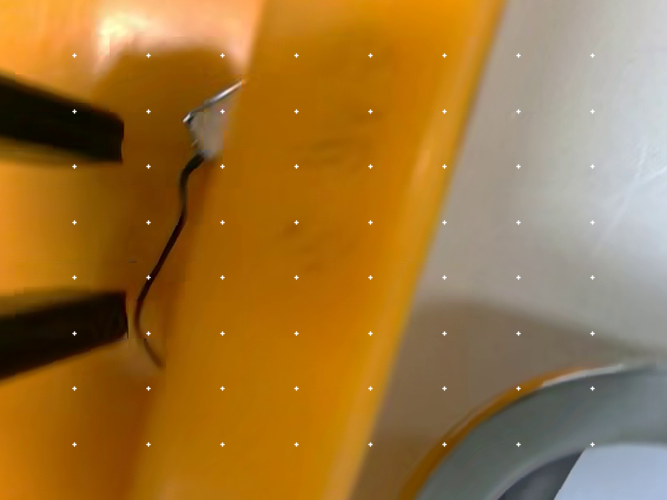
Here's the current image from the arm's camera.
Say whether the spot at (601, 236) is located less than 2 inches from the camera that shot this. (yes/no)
No
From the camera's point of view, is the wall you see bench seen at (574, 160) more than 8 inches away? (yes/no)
No
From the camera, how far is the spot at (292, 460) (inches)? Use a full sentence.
From where the picture was taken, the spot at (292, 460) is about 1.4 inches away.
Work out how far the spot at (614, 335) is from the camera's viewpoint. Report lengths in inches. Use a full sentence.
Looking through the camera, the spot at (614, 335) is about 3.7 inches away.
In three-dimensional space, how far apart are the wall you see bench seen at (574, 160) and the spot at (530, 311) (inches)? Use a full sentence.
The vector from the wall you see bench seen at (574, 160) to the spot at (530, 311) has a length of 1.3 inches.
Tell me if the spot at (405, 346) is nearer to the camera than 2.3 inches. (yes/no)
No
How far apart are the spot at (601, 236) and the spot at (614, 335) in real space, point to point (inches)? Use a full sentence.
Measured point to point, the spot at (601, 236) and the spot at (614, 335) are 0.8 inches apart.
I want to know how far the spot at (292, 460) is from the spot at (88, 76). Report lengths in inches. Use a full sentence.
The straight-line distance between the spot at (292, 460) and the spot at (88, 76) is 4.2 inches.
